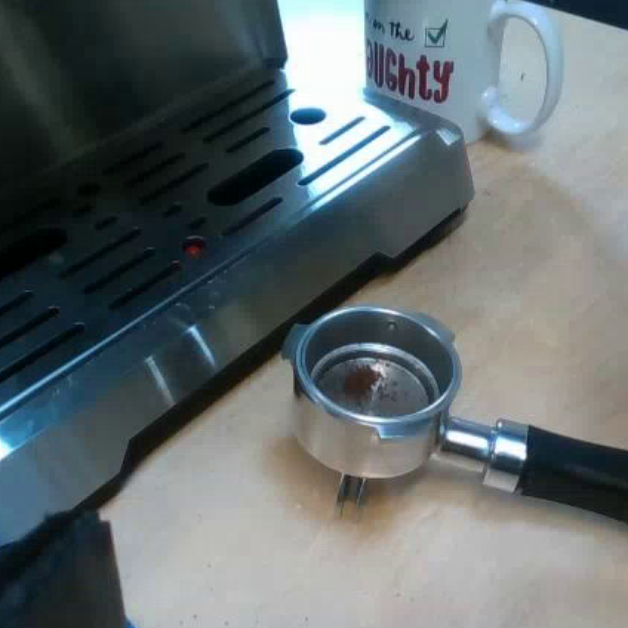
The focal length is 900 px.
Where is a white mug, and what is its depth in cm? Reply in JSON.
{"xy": [434, 37], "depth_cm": 49.0}
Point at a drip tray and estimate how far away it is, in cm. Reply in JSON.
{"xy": [95, 304], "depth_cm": 35.3}
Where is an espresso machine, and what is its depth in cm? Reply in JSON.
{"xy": [122, 202], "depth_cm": 40.4}
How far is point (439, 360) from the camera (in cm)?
33.0
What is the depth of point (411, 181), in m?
0.431
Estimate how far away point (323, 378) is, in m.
0.333
